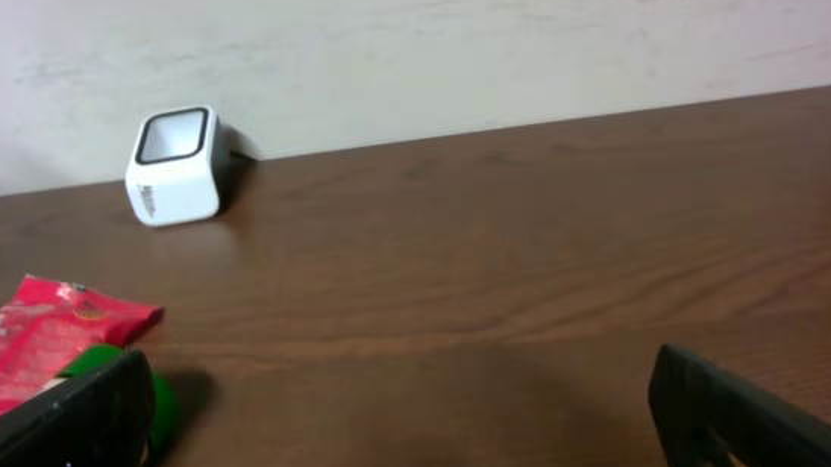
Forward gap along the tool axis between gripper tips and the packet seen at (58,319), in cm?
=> Still 20.6 cm.
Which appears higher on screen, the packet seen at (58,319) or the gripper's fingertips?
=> The packet seen at (58,319) is higher in the picture.
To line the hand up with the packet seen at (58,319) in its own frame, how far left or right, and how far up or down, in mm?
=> It's 237 mm to the left and 138 mm down.
